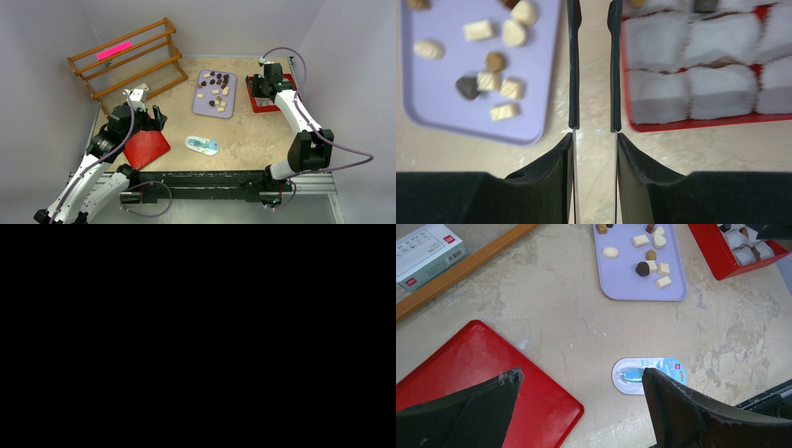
To center on the red lid at (479,364), the arm must translate left.
Compared with the jaws, the small white box at (424,246) is off to the left.
Along the tool axis, the small white box at (424,246) sits beyond the tool tip by 22.7 centimetres.
